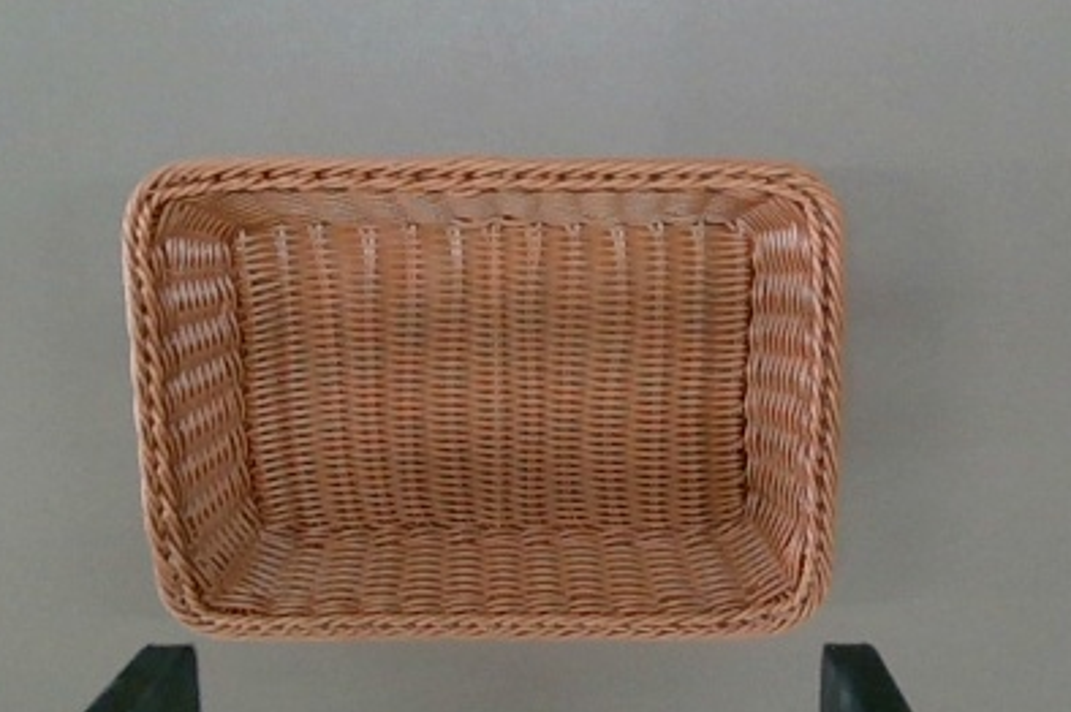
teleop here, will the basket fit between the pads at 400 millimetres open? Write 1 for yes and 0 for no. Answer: 1
